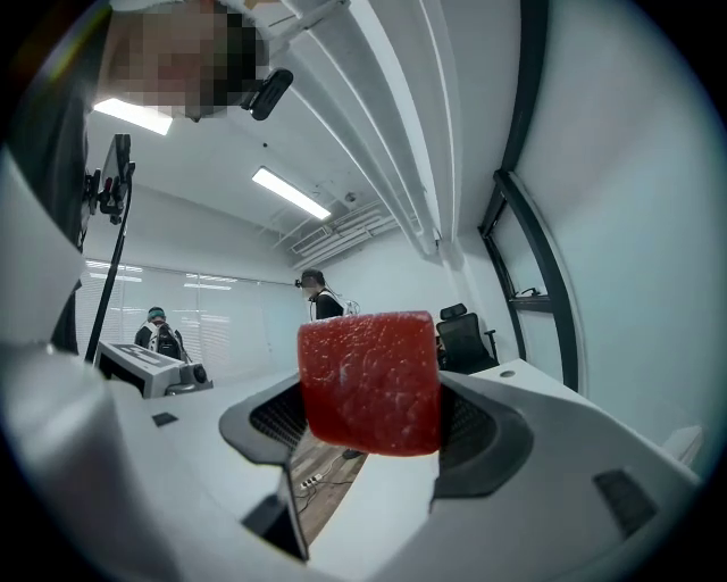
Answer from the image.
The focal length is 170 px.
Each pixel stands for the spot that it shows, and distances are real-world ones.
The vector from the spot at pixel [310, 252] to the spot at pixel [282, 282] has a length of 89 centimetres.
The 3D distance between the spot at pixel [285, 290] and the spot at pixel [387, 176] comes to 297 centimetres.
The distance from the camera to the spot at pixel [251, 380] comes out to 226 centimetres.
